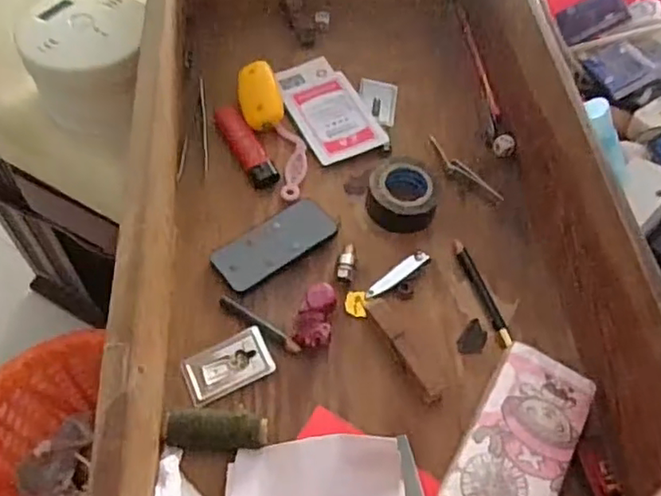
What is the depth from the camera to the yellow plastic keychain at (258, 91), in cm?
48.0
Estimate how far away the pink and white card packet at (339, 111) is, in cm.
49.2
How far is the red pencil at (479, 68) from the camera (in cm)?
53.3
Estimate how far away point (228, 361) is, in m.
0.371
